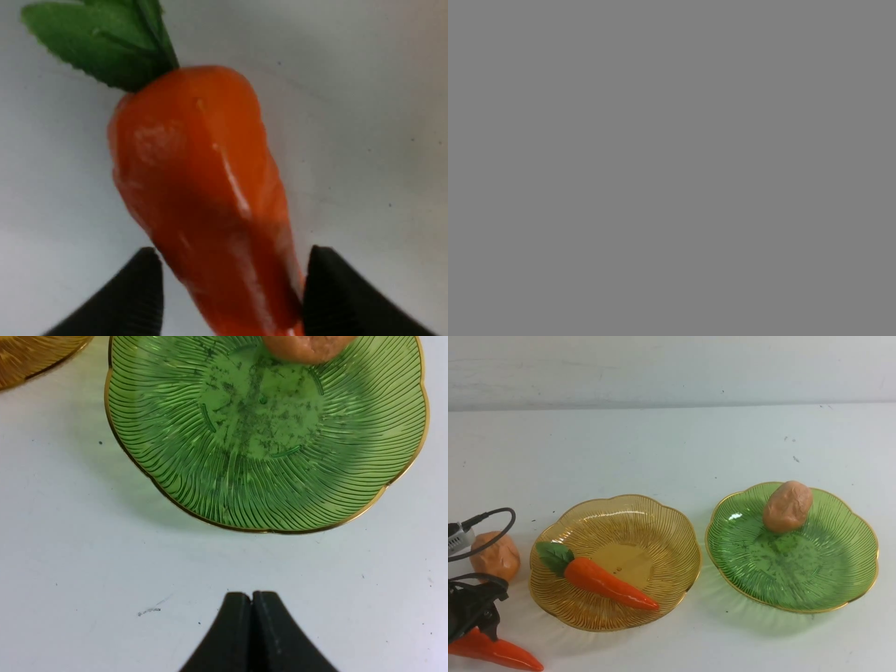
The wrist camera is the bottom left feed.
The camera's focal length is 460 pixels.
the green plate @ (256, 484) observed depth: 0.365 metres
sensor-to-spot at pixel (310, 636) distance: 0.341 metres
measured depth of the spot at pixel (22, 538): 0.352 metres
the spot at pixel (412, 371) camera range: 0.368 metres
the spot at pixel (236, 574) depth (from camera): 0.352 metres
